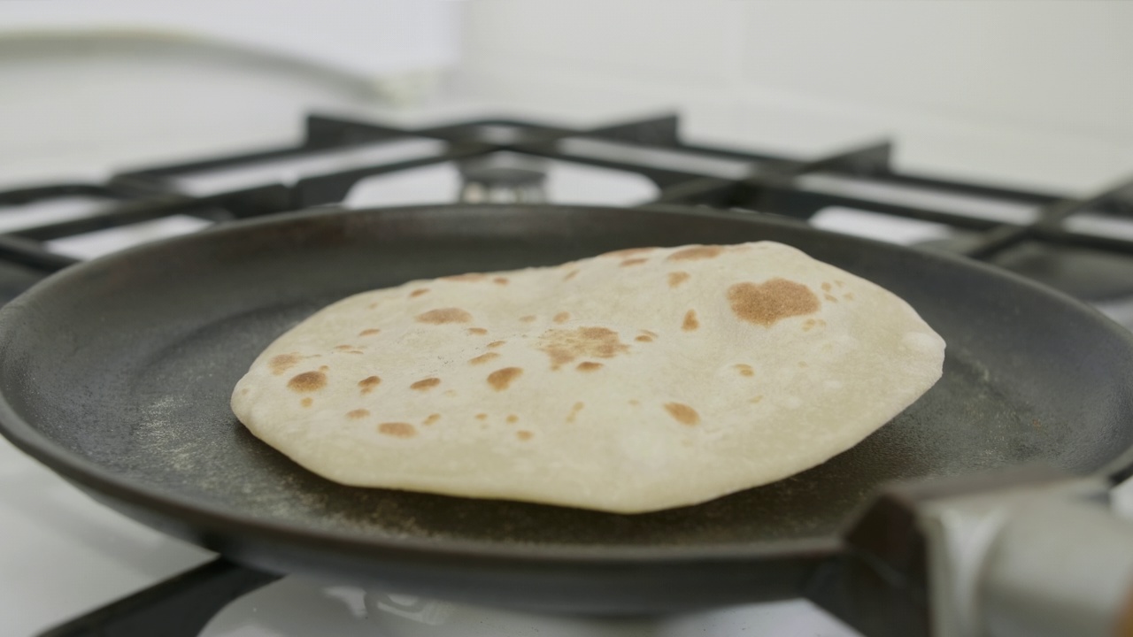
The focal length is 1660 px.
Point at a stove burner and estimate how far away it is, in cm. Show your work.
Location: (503, 180)
Opposite edges: (464, 180), (546, 177)
Span in the image = sqrt((546 - 464)^2 + (180 - 177)^2) = 82 px
True span: about 3.4 cm
Depth = focal length * true span / span in the image = 1660 * 3.4 / 82 = 68.8 cm
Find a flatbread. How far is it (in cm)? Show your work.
Location: (595, 378)
Opposite edges: (233, 406), (941, 355)
Span in the image = sqrt((941 - 233)^2 + (406 - 355)^2) = 710 px
True span: about 17.3 cm
Depth = focal length * true span / span in the image = 1660 * 17.3 / 710 = 40.4 cm
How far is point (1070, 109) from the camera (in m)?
0.829
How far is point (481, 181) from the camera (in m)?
0.688
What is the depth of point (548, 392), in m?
0.393
